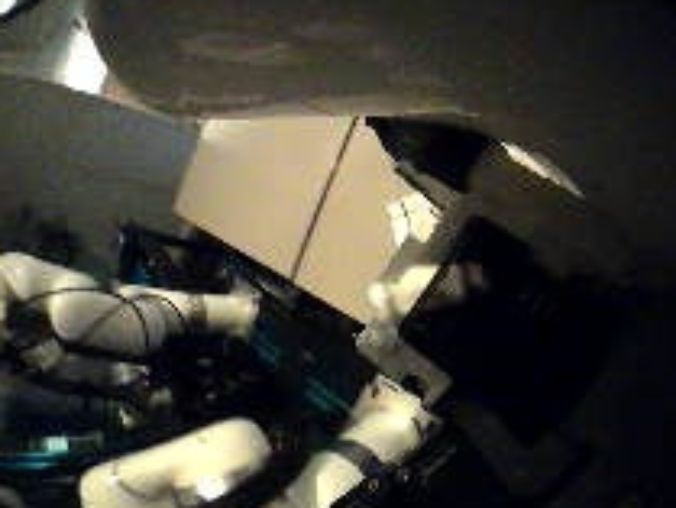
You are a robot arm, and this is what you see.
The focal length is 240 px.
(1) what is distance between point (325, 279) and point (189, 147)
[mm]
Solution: 2156 mm
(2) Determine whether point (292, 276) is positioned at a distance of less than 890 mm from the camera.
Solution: Yes
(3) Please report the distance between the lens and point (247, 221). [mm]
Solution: 603 mm
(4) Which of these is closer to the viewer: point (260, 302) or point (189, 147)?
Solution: Point (260, 302)
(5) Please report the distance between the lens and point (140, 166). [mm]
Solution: 1632 mm
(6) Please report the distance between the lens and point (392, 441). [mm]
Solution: 280 mm
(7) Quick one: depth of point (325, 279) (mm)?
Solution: 436 mm
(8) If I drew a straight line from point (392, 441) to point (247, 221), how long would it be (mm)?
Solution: 569 mm
